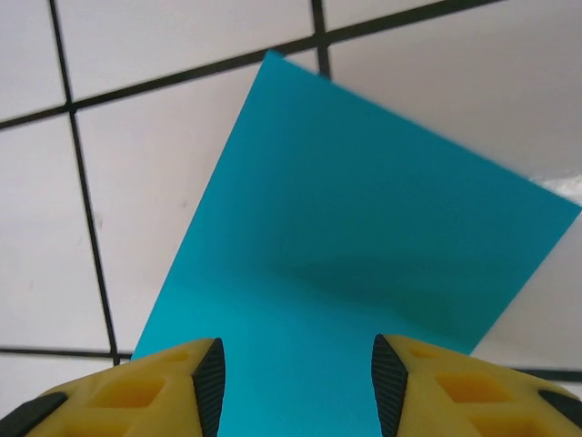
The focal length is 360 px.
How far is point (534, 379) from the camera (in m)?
0.067
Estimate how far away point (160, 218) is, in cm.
13.0
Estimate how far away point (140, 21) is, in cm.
12.2
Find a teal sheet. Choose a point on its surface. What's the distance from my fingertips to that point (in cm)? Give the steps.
Where the fingertips would meet: at (298, 355), depth ~ 9.3 cm
Teal sheet: at (346, 225), depth ~ 10.8 cm
Ahead = object depth - fingertip depth = 10.8 - 9.3 = 1.5 cm
Right of the fingertips ~ 1.5 cm
Down from the fingertips ~ -3.4 cm
Total distance = sqrt(ahead**2 + right**2 + down**2) = sqrt(1.5**2 + 1.5**2 + (-3.4)**2) = 4.0 cm
